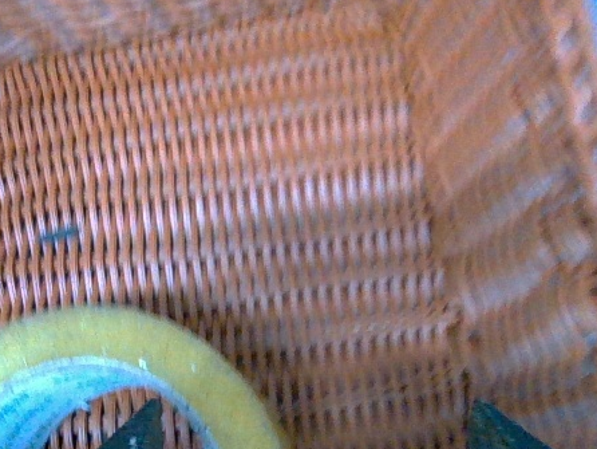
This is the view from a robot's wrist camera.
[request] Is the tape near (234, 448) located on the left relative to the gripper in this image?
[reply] yes
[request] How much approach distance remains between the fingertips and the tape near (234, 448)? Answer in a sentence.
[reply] Along where the gripper points, the separation between its tips and the tape near (234, 448) is 13 millimetres.
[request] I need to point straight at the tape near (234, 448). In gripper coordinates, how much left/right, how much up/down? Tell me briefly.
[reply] Go 14 millimetres to the left and 23 millimetres down.
